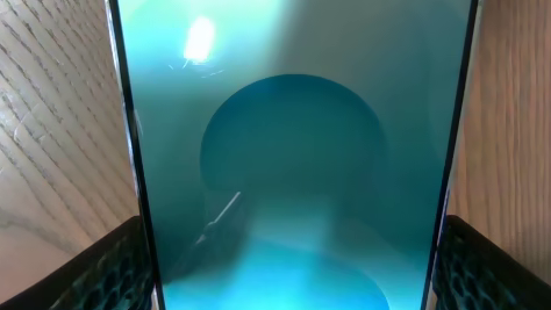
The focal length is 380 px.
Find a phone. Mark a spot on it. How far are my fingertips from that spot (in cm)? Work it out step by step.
Where the fingertips would meet: pixel (282, 240), depth ≈ 9.5 cm
Phone: pixel (292, 35), depth ≈ 7.3 cm
Forward = object depth − fingertip depth = 7.3 − 9.5 = -2.2 cm
Right of the fingertips ≈ 0.2 cm
Down from the fingertips ≈ -4.8 cm
Total distance = √(forward² + right² + down²) = √((-2.2)² + 0.2² + (-4.8)²) = 5.3 cm
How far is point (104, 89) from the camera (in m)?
0.175
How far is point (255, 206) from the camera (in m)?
0.085
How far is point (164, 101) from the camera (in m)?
0.077
